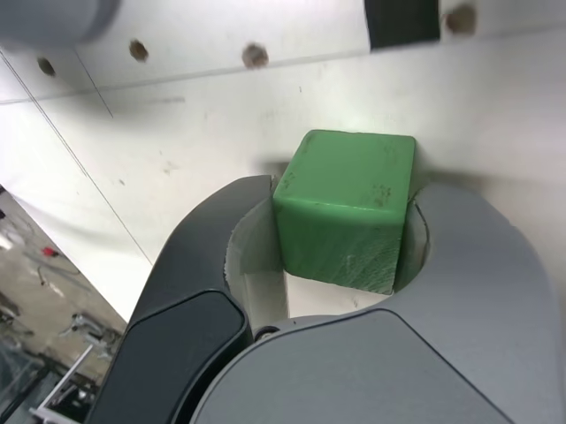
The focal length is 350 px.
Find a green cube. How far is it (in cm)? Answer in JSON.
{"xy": [349, 202], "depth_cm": 10.0}
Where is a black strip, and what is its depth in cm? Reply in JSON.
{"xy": [401, 22], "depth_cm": 10.0}
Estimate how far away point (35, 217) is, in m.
0.282
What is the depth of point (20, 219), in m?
2.092
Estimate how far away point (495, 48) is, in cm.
9.7
